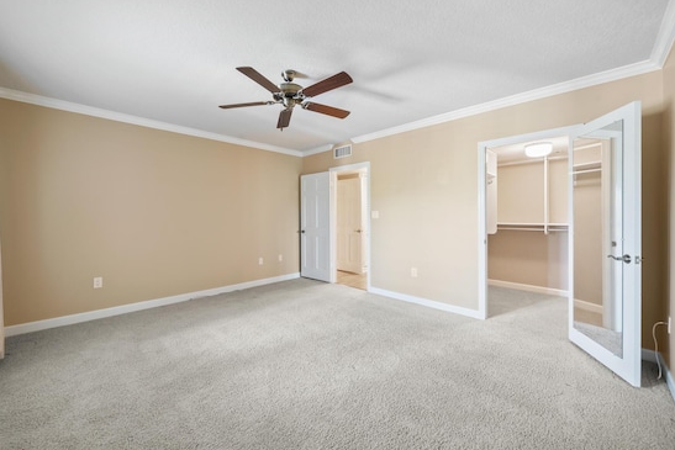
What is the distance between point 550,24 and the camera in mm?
2121

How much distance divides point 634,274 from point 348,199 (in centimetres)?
502

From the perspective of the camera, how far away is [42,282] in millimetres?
3123

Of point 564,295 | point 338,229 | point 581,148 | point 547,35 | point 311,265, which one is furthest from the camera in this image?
point 338,229

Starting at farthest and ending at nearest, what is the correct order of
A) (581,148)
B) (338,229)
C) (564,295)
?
(338,229)
(564,295)
(581,148)

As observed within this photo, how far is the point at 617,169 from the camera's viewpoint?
257cm

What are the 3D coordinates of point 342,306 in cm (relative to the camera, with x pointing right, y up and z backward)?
(5, -110, -421)

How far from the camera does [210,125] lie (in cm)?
413

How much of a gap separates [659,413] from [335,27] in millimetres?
3180

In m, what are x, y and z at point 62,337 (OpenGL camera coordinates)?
(-2.80, -1.14, -2.95)

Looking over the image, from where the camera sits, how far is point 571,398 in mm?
2207

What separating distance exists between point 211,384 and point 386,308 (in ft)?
8.09

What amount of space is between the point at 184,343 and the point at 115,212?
1968 mm

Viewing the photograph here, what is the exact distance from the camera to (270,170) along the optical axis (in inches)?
215

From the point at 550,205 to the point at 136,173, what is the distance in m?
6.13

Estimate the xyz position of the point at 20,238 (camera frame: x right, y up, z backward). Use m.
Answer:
(-3.32, -0.14, -2.98)

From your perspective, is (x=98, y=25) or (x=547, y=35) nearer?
(x=98, y=25)

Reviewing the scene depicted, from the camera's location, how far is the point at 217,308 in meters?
3.97

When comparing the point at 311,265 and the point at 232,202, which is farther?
the point at 311,265

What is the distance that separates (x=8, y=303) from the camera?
292 centimetres

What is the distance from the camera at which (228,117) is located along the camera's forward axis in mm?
3798

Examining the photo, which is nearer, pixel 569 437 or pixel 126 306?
pixel 569 437

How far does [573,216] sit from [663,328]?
3.47 feet
